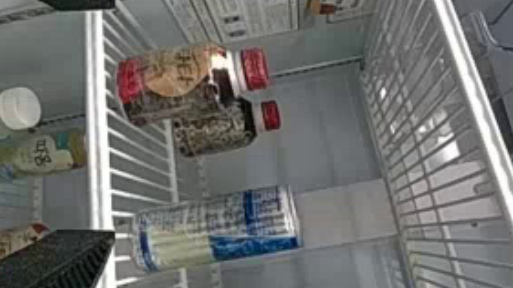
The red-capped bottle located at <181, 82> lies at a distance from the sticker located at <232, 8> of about 157 millimetres.
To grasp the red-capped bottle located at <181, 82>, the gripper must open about 59 millimetres.
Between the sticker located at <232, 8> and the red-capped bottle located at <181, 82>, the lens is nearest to the red-capped bottle.
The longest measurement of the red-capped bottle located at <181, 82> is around 126 millimetres.
